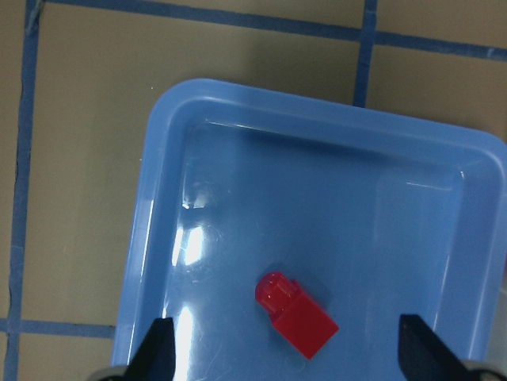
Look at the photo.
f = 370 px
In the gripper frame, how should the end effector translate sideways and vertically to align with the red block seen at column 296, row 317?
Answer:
15 mm right and 38 mm down
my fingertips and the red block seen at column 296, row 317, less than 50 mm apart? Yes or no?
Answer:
no
